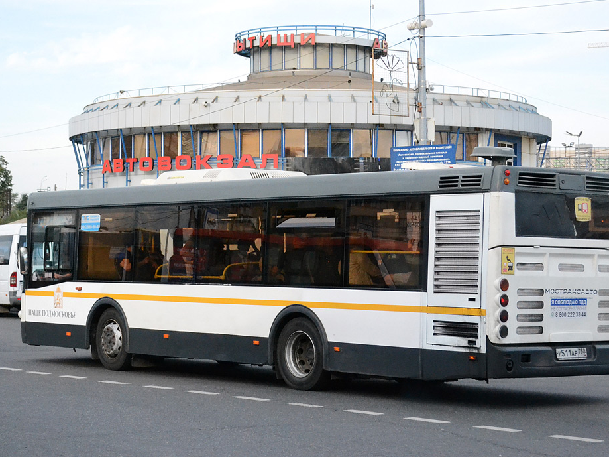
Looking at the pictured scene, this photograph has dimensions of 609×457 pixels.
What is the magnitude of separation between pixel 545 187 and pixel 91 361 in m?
8.97

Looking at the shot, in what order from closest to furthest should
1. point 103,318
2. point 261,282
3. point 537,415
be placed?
point 537,415 → point 261,282 → point 103,318

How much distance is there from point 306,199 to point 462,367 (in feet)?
10.1

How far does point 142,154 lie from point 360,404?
44.2 metres

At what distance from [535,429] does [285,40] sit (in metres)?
55.2

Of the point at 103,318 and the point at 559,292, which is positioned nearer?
the point at 559,292

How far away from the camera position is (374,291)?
11489 millimetres

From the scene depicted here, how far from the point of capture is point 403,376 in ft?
36.4

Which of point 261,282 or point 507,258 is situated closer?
point 507,258

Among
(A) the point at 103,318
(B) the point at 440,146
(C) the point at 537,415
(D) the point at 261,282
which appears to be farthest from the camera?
(B) the point at 440,146

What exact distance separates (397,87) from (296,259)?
43528mm

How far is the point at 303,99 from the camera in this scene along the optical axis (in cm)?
5048

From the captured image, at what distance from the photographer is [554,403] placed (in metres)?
11.3

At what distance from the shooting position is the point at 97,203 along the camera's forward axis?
15.4 m

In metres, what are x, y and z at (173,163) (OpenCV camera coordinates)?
(-6.88, -3.42, 52.83)

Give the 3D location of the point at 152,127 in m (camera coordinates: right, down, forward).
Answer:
(-8.01, -5.36, 52.94)

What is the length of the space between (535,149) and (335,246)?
4695cm

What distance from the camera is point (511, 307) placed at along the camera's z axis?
10.4 metres

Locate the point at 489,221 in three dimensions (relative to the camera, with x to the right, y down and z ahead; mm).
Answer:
(1943, -77, 10479)

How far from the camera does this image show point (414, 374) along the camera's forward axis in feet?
36.1

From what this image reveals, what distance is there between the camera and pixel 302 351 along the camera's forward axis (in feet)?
40.8

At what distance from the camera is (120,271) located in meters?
14.9

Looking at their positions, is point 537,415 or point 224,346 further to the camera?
point 224,346
